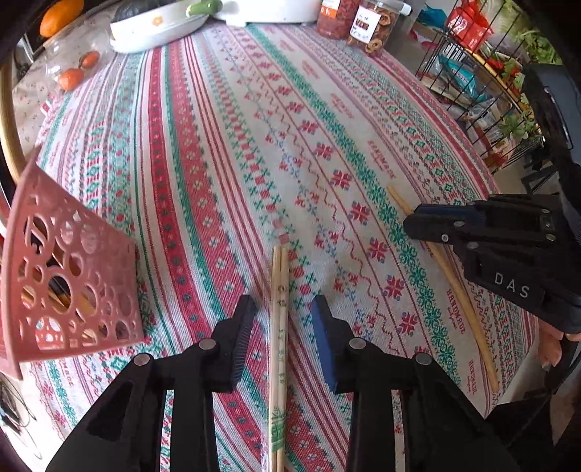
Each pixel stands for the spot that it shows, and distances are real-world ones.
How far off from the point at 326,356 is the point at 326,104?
0.21 m

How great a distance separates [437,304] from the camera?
5.36 inches

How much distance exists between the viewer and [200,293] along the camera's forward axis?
0.12 metres

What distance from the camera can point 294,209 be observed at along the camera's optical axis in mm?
145

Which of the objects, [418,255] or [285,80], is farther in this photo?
[285,80]

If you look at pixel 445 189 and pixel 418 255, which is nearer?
pixel 418 255

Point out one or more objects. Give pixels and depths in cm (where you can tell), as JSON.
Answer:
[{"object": "desk", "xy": [327, 127], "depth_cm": 17.0}, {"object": "pink basket", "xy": [69, 287]}, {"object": "paired chopsticks", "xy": [280, 326], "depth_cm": 12.3}]

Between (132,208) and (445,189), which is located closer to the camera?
(132,208)

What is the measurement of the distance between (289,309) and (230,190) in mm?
86

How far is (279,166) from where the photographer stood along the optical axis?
0.502ft

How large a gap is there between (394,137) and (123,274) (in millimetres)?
246

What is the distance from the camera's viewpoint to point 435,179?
0.561 feet

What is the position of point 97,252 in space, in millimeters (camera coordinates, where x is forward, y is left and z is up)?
(80, 90, -3)

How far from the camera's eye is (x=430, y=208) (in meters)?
0.14

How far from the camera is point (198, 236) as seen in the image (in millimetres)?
132

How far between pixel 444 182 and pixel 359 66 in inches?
7.52

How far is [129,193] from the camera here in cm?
13.3

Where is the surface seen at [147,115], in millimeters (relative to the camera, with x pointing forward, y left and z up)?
(154, 128, 122)
